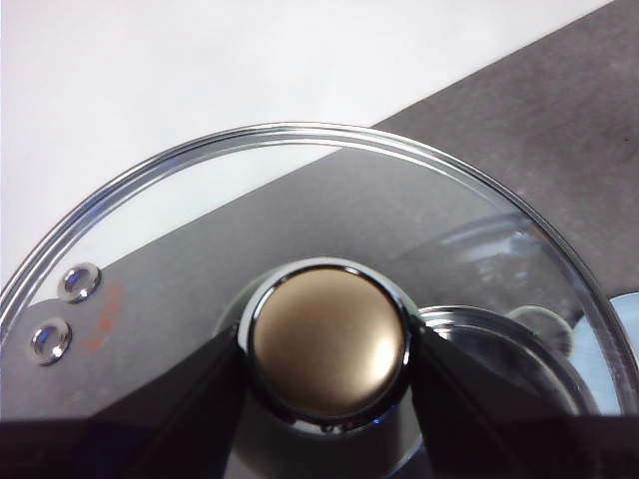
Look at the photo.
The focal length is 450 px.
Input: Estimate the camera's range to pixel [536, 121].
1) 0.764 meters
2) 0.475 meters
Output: 1
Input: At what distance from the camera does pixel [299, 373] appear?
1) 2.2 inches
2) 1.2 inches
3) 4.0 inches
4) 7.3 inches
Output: 3
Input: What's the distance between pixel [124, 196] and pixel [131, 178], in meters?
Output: 0.008 meters
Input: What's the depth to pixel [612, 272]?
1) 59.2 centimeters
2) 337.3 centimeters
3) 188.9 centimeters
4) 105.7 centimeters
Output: 1
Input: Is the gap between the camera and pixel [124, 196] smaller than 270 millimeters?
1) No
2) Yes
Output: 2
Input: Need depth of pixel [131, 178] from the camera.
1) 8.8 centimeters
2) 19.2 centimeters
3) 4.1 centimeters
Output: 2
